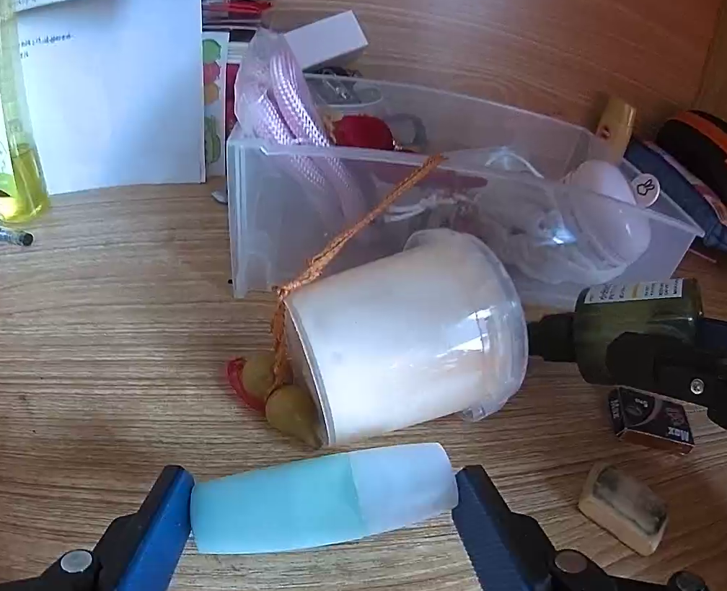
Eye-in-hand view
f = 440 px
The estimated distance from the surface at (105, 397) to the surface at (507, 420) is 0.163 m.
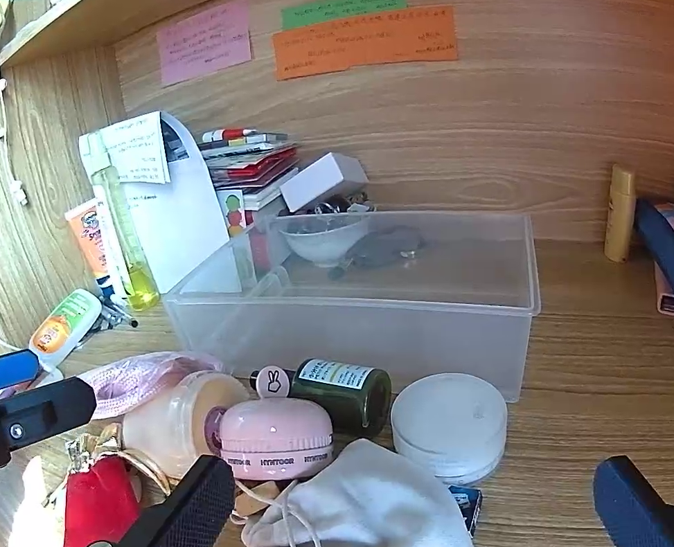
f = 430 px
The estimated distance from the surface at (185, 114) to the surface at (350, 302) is 0.433 m.
